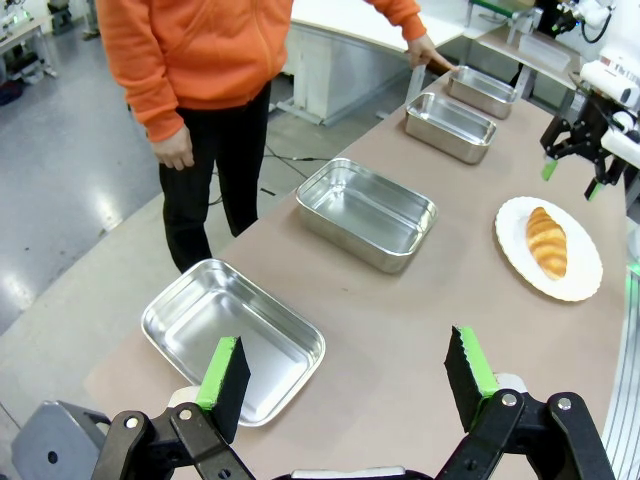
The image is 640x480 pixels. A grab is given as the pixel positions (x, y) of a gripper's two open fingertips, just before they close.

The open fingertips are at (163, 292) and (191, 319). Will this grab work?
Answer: Yes

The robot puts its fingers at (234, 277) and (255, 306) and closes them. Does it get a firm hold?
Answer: No

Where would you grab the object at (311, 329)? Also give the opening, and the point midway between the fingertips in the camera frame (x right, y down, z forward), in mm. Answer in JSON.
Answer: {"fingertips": [[186, 393], [204, 374]], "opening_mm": 29, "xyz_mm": [-133, 149, 354]}

